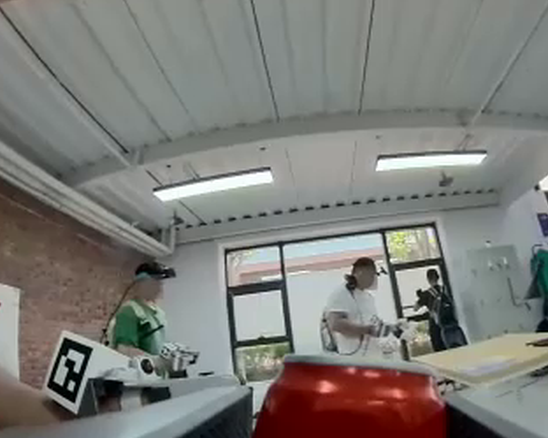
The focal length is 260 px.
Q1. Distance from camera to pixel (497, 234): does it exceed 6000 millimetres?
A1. No

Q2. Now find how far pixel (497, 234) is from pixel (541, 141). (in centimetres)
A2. 165.8 centimetres

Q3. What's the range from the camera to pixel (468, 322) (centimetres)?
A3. 275.8 centimetres

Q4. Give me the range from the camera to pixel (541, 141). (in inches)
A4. 88.6 inches

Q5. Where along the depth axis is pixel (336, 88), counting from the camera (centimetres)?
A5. 203.4 centimetres

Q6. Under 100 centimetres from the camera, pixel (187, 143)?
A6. No

